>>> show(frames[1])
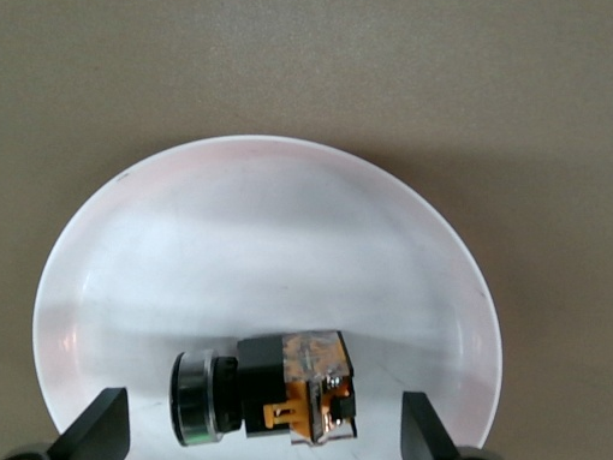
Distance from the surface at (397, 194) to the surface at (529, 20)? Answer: Roughly 3.0 in.
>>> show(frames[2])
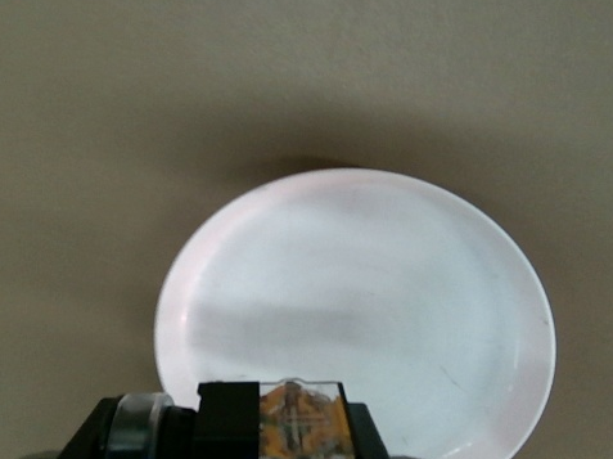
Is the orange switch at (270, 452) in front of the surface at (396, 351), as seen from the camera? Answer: Yes.
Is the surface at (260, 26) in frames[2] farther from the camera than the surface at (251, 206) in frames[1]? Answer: Yes.
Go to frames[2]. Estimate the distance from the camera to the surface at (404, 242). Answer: Roughly 9.2 in.
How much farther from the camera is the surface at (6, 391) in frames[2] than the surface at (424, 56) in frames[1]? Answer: 4.4 in.
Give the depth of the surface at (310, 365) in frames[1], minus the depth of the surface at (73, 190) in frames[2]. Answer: -2.9 in.
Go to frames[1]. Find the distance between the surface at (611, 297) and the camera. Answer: Roughly 7.3 in.
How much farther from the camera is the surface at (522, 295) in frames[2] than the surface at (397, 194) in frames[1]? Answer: 2.4 in.
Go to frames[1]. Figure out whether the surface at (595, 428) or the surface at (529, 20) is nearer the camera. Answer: The surface at (529, 20).
